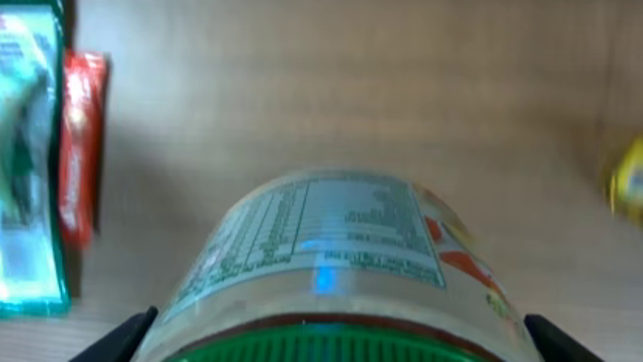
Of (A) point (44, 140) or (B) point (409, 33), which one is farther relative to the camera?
(A) point (44, 140)

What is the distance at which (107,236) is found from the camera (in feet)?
1.400

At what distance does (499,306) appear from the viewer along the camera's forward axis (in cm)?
7.5

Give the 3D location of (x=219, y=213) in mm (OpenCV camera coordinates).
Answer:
(-80, 25, 405)

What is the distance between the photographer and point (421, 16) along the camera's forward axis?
1.174 ft

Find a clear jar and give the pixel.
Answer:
[331,264]

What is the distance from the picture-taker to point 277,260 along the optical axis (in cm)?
7.4

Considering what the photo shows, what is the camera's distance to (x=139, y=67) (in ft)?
1.331

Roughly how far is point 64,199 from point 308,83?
0.724ft

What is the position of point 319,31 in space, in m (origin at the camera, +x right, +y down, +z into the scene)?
(-0.001, -0.112, 0.374)

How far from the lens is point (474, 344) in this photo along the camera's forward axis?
0.063m

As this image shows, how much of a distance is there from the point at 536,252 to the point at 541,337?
0.301m

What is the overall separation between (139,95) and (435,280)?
383 mm

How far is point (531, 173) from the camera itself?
0.354 metres

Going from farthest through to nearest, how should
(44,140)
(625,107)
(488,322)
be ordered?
1. (44,140)
2. (625,107)
3. (488,322)

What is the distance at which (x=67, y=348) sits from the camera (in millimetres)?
446

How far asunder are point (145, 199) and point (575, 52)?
0.346 m

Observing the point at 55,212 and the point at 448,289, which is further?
the point at 55,212
